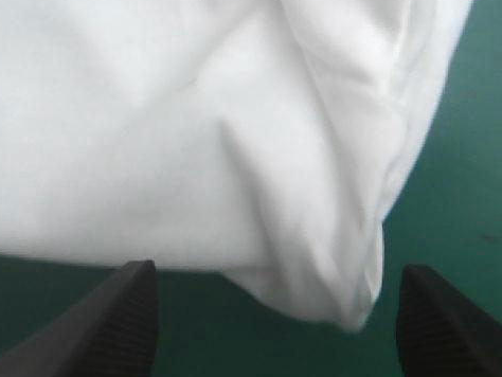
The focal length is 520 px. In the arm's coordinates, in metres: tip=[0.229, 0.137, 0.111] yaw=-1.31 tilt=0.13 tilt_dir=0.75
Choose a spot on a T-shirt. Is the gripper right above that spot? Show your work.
T-shirt: at (347, 293)
Spot straight below the gripper: (282, 260)
Gap right in the image ≈ 0.019 m
Gap up in the image ≈ -0.008 m
Image right, in the arm's axes = (cos(yaw), sin(yaw)) = (cos(-1.31), sin(-1.31)) = (0.258, -0.966)
Image up, in the arm's axes = (-sin(yaw), cos(yaw)) = (0.966, 0.258)
Move = gap right · image right + gap up · image up = 0.019 · (0.258, -0.966) + (-0.008) · (0.966, 0.258) = (-0.003, -0.020) m
New position = tip + move = (0.229, 0.137) + (-0.003, -0.020) = (0.226, 0.117) m
Length of the move = √((-0.003)² + (-0.020)²) = 0.02022 m
Lined up (within 0.02 m)? 0.02022 ≥ 0.02, so no
